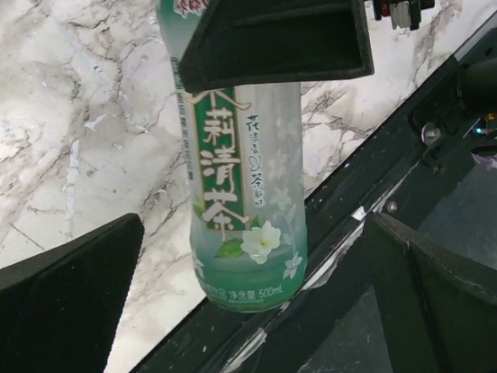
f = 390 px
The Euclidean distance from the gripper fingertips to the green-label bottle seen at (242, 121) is 4.6 centimeters.
